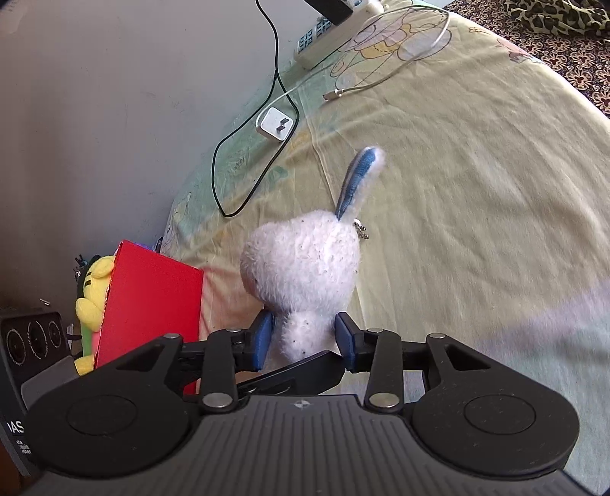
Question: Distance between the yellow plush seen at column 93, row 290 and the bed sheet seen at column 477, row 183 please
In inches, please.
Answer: 15.0 in.

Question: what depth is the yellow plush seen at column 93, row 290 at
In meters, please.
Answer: 0.268 m.

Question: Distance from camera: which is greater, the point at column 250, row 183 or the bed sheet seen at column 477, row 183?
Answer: The point at column 250, row 183.

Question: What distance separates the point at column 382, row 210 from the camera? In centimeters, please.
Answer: 19.4 cm.

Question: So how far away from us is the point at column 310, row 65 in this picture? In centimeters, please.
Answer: 38.2 cm.

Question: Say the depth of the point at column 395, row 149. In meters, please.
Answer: 0.204 m.

